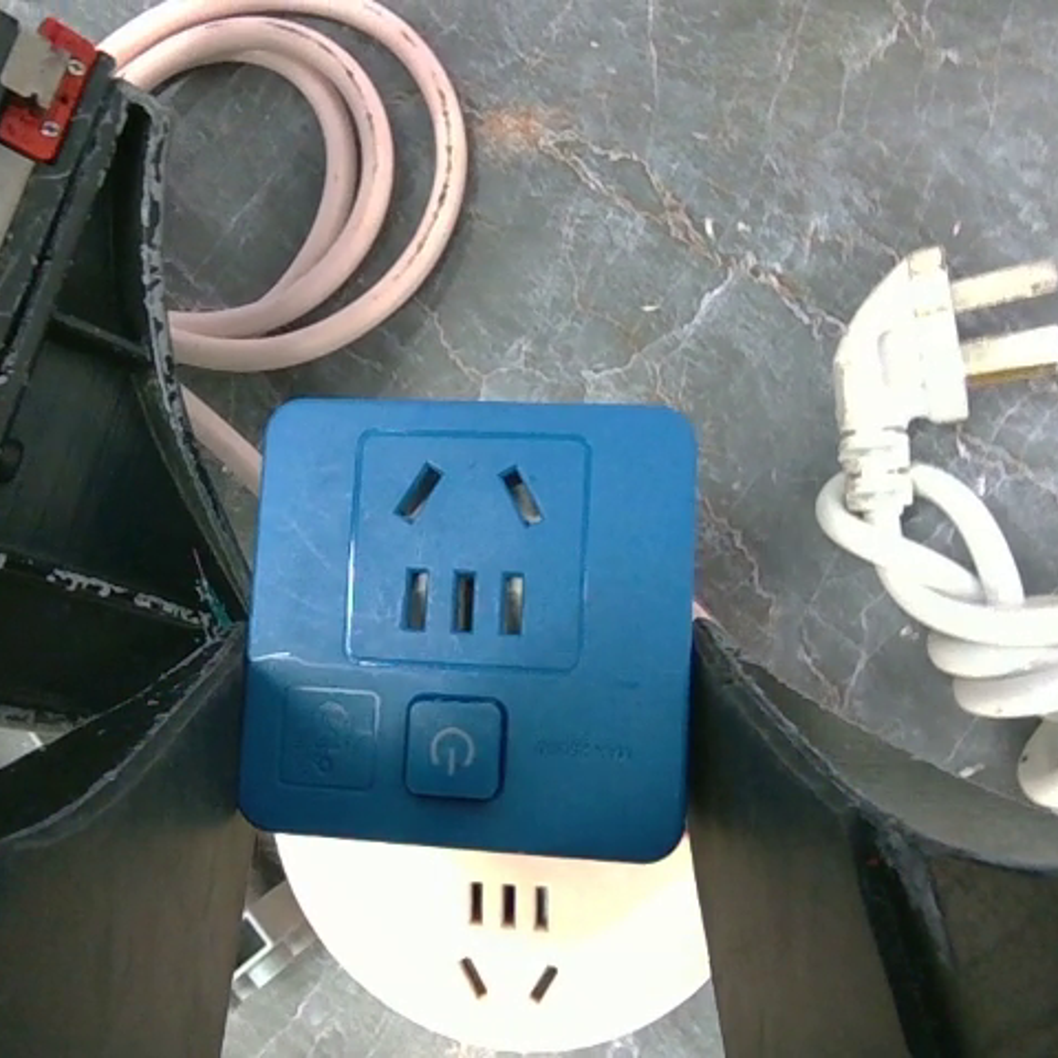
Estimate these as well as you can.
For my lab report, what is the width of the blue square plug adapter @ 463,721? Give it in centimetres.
6 centimetres
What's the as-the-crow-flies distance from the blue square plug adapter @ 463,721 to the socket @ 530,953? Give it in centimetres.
8 centimetres
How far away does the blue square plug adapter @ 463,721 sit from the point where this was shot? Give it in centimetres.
12 centimetres
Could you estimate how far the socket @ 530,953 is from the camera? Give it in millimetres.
178 millimetres
